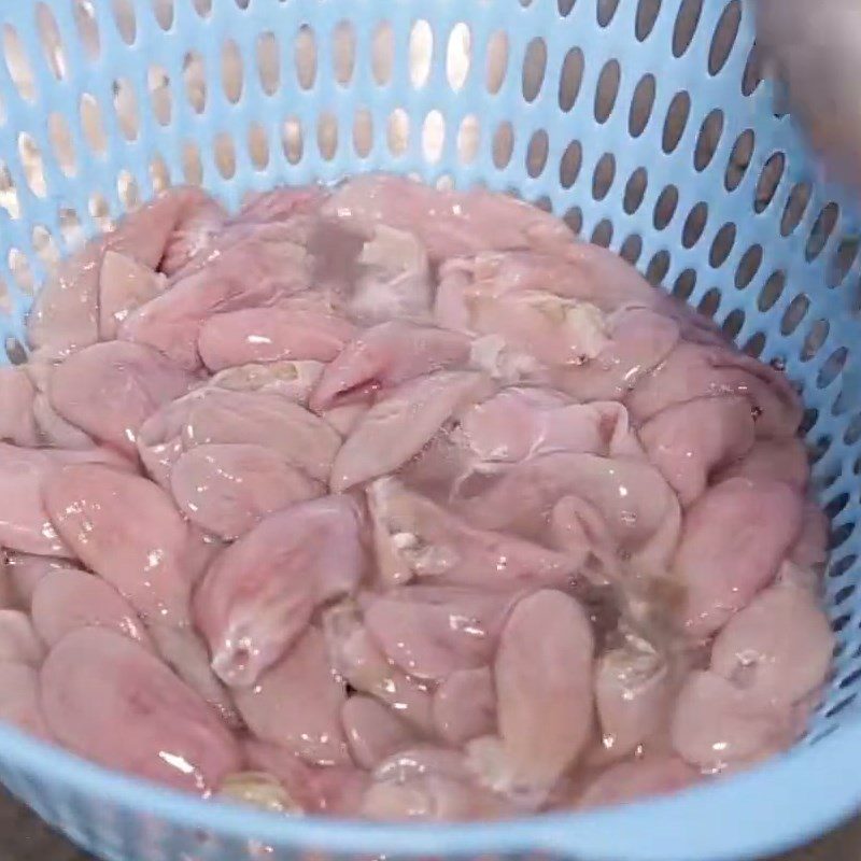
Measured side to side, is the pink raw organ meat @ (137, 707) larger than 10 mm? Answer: yes
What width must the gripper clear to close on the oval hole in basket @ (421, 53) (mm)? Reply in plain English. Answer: Side to side, the width of the oval hole in basket @ (421, 53) is about 8 mm.
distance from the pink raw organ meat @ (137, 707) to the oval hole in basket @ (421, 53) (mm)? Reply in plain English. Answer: A string stretched from the pink raw organ meat @ (137, 707) to the oval hole in basket @ (421, 53) would measure 264 mm.
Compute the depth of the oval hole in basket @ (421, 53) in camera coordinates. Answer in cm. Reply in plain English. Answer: The z-distance from the camera to the oval hole in basket @ (421, 53) is 62.4 cm.
